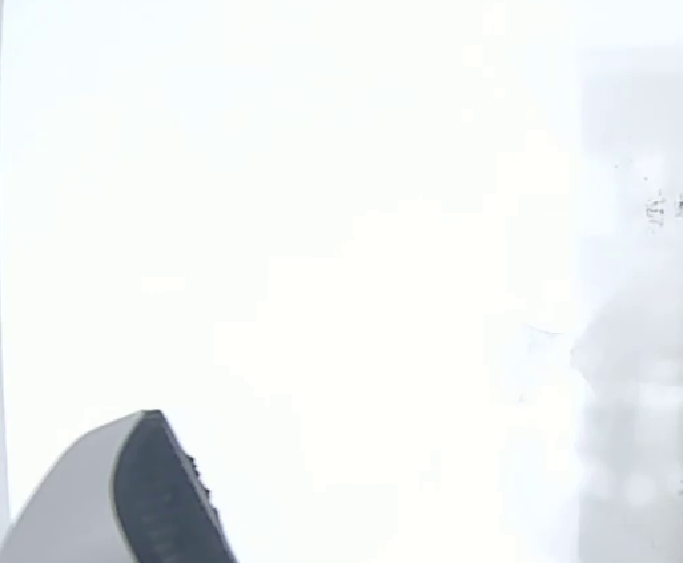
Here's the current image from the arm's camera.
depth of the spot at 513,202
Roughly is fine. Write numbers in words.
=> fifteen inches
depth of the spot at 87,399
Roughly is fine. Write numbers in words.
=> seventeen inches
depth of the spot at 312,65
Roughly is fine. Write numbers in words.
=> seventeen inches
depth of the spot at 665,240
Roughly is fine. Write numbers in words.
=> fourteen inches
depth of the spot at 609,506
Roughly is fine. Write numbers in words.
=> thirteen inches
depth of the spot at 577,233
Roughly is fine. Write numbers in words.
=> fifteen inches
